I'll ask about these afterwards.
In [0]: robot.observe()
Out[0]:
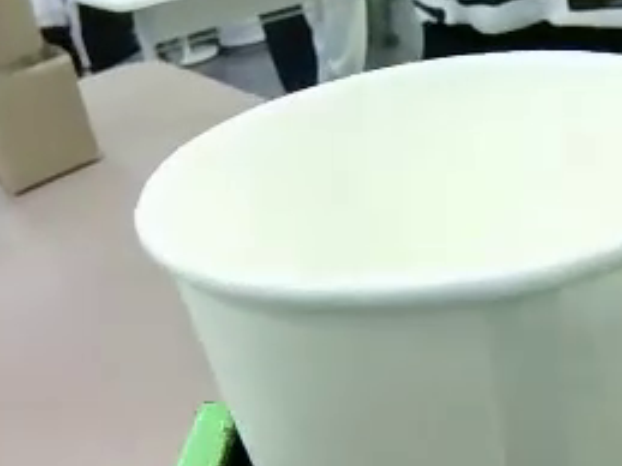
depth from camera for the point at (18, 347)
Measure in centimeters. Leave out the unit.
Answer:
44.8
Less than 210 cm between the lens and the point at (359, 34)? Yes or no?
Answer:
No
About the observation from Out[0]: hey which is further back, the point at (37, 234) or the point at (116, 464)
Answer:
point at (37, 234)
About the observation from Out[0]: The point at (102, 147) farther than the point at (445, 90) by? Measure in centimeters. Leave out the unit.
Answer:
60.7
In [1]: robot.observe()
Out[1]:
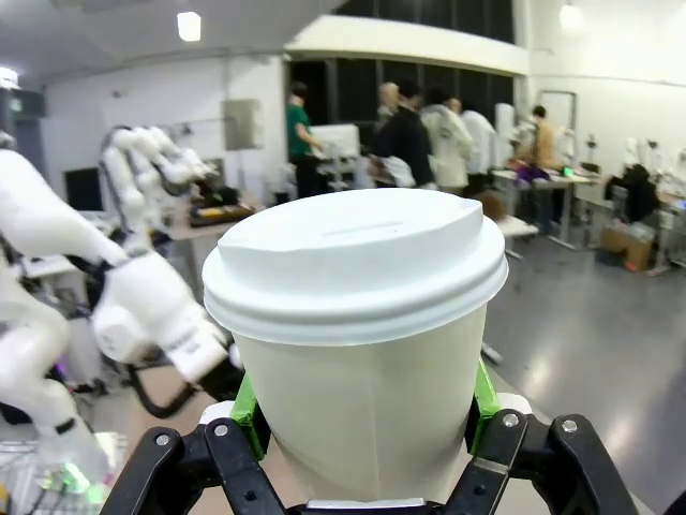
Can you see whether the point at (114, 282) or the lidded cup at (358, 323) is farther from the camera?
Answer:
point at (114, 282)
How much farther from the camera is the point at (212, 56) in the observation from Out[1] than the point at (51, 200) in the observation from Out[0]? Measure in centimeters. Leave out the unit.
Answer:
468.3
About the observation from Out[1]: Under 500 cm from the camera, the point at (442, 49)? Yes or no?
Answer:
No
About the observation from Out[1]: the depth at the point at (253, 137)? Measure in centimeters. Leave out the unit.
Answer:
603.8
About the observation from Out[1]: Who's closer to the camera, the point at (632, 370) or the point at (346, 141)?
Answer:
point at (632, 370)
